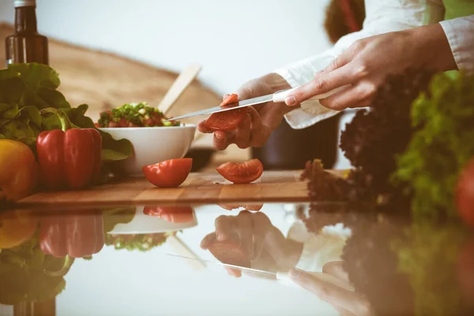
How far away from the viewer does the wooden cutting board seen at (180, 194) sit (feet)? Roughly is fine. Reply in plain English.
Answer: About 4 ft from the camera.
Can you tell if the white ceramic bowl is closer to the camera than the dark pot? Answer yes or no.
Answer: Yes.
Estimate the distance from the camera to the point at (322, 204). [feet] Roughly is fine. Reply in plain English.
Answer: Approximately 3 ft.
